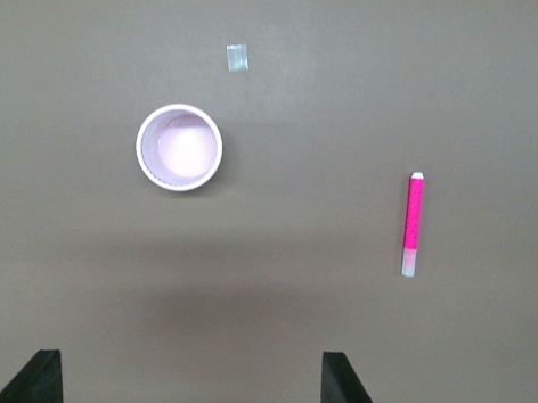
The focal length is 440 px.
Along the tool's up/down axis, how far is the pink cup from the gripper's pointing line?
Up: 86 millimetres
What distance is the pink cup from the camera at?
~536 millimetres
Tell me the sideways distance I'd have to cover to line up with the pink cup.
Left: 41 millimetres
